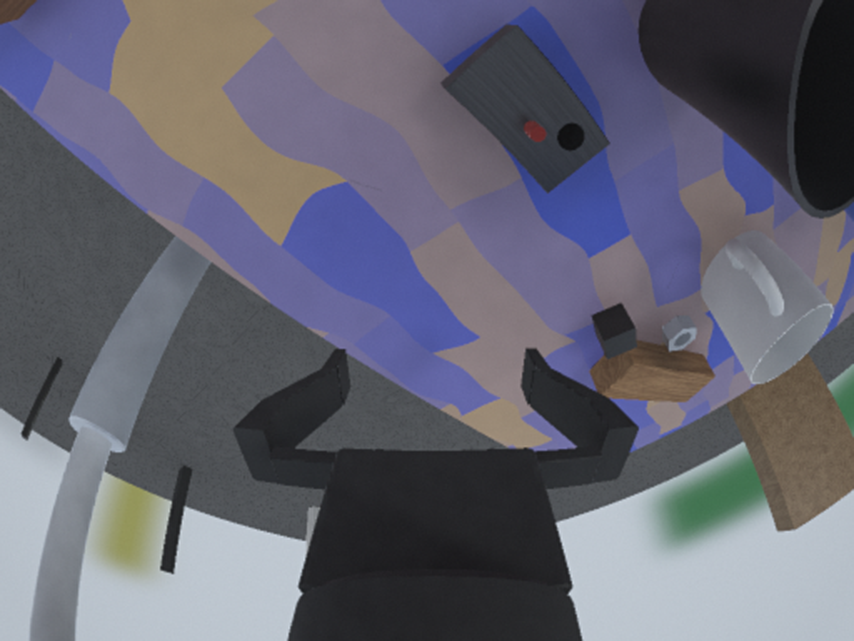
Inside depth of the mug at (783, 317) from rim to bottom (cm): 6.7 cm
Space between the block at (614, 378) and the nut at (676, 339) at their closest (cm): 0.6 cm
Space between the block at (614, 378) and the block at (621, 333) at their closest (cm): 1.3 cm
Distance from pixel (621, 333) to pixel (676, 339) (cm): 8.5 cm
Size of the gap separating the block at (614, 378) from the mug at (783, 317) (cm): 4.9 cm
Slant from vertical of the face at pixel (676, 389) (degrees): 90 degrees
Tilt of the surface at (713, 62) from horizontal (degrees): 82 degrees
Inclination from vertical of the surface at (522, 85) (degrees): 90 degrees
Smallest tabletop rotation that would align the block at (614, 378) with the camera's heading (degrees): 70 degrees
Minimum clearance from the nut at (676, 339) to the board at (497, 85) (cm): 16.7 cm
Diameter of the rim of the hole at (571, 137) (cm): 1.2 cm
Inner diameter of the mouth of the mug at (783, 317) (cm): 7.5 cm
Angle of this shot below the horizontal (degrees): 44 degrees
